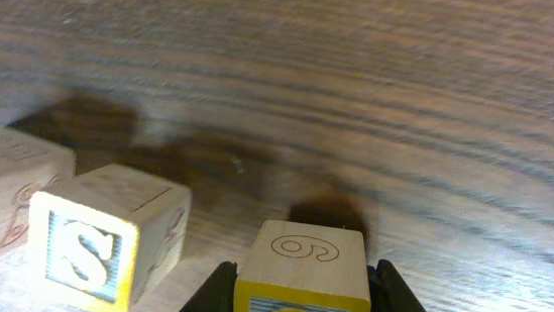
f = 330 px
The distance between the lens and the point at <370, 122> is 9 cm.
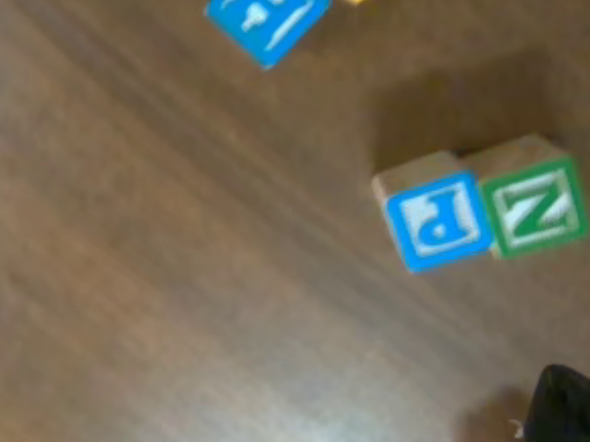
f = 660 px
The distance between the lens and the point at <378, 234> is 28 cm.
